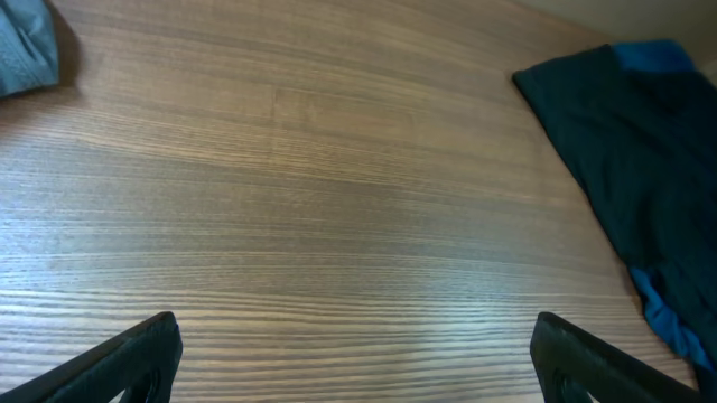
Query: What is the distance that the fingertips are from the grey cloth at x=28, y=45?
Result: That's about 35.2 cm.
